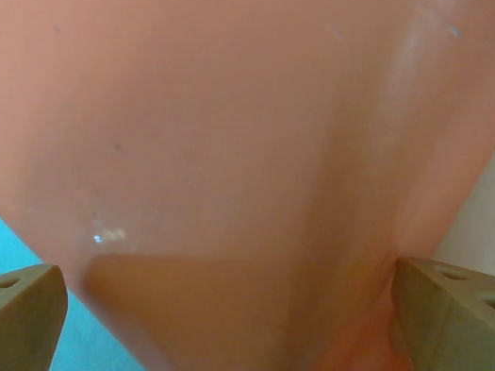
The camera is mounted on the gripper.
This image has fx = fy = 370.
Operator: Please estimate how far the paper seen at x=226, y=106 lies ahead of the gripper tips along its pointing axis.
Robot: 0.6 in or so.
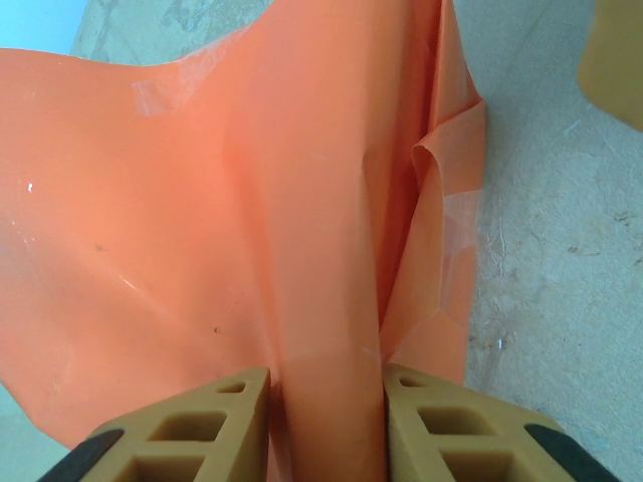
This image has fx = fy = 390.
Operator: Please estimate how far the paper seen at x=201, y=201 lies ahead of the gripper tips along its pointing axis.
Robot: 1.5 in or so.
